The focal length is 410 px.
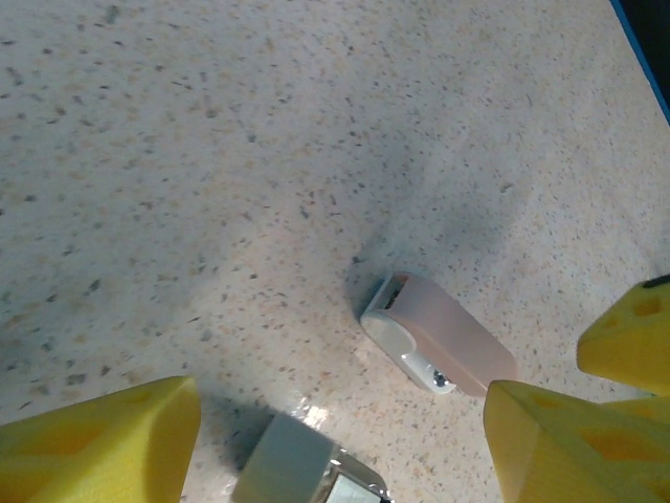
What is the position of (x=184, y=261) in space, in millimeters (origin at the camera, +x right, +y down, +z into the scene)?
(-52, 4, 142)

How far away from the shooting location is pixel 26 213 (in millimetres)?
119

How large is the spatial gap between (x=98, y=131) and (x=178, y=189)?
0.030m

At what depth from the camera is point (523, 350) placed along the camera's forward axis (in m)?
0.244

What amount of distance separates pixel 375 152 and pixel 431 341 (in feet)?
0.305

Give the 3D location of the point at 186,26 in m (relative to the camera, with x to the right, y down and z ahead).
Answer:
(-0.056, -0.084, 0.152)

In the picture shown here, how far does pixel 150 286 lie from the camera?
135 mm

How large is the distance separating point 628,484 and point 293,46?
182mm

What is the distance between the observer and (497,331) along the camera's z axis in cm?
23.2

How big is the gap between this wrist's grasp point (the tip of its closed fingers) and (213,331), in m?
0.068

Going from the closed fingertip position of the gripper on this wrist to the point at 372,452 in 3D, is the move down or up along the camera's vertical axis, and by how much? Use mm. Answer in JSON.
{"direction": "down", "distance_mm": 53}

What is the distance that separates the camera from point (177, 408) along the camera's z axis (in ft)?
0.269

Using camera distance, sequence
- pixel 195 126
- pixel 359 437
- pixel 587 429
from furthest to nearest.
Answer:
pixel 359 437 > pixel 195 126 > pixel 587 429

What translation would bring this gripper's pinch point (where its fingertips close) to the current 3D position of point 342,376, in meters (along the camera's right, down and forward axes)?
(0.002, 0.019, 0.079)

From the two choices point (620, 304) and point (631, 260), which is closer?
point (620, 304)

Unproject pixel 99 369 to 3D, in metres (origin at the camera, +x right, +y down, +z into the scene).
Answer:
(-0.072, 0.036, 0.125)

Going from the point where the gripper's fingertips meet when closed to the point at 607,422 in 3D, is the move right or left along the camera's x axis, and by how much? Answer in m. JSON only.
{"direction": "right", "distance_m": 0.045}

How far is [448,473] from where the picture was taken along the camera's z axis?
19.9 cm

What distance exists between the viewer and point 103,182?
131 millimetres

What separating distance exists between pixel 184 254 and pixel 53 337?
4.6 centimetres

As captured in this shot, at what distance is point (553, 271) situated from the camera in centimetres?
27.1

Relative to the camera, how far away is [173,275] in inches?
5.49

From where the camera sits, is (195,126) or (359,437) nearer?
(195,126)

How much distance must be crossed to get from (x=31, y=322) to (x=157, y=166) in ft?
0.201

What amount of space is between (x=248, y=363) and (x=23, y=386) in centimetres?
6.7

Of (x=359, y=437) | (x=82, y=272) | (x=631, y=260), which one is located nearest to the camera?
(x=82, y=272)
